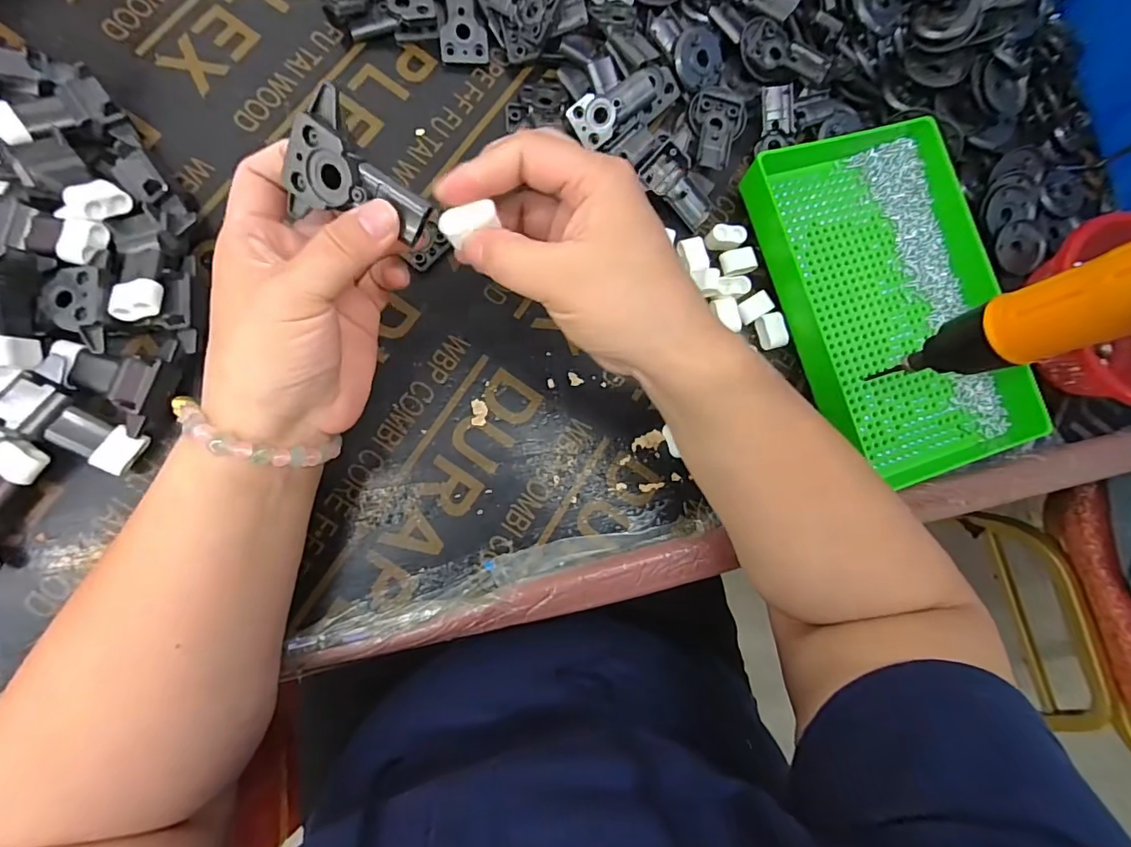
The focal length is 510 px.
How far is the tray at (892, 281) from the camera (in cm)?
36.8
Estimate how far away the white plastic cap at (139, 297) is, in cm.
28.1
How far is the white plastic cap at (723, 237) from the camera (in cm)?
37.6
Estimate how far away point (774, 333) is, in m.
0.365
